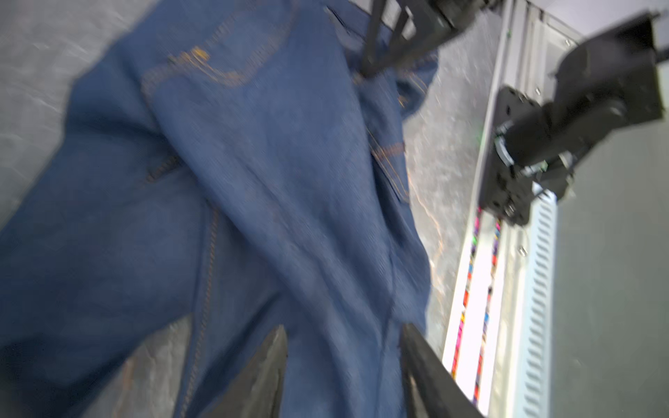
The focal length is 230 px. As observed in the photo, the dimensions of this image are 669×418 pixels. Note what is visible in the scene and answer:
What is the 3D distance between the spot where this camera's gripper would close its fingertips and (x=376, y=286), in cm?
7.5

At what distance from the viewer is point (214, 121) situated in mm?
173

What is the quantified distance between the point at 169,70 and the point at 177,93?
0.019 m

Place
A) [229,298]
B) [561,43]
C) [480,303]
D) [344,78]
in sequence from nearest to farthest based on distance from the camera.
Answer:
[344,78]
[229,298]
[480,303]
[561,43]

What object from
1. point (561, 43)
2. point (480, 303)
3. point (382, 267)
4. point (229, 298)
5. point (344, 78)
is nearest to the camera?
point (382, 267)

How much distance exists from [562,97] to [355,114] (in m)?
0.194

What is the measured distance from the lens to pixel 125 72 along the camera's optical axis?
177 millimetres

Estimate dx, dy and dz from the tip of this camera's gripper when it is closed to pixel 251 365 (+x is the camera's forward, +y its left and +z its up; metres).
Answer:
(-0.023, 0.025, 0.006)

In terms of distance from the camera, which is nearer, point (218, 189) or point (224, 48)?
point (218, 189)

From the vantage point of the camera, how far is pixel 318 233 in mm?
171

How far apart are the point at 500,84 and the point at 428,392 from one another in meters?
0.446

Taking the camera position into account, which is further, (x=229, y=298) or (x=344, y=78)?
(x=229, y=298)

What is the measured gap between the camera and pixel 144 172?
209 millimetres

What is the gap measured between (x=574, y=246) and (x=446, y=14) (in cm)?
34.5

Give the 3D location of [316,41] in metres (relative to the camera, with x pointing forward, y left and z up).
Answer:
(0.197, 0.017, 0.129)

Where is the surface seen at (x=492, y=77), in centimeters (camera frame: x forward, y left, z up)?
(36.9, -24.5, 18.8)

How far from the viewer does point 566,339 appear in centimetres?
28.1

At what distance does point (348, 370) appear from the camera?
0.524 feet

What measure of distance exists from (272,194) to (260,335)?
4.76 inches

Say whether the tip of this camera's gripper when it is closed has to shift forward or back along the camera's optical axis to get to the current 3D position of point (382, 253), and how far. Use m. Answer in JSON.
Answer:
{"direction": "forward", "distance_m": 0.070}

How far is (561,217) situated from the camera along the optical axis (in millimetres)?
328

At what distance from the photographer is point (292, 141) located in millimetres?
180

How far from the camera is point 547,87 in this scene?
0.391 metres

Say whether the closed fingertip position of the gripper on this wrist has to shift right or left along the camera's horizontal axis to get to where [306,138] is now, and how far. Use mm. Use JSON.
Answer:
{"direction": "left", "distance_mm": 23}

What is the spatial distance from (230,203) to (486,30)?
486 mm

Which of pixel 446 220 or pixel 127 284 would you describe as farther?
pixel 446 220

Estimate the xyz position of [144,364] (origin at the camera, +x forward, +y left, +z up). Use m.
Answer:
(0.187, 0.153, -0.118)
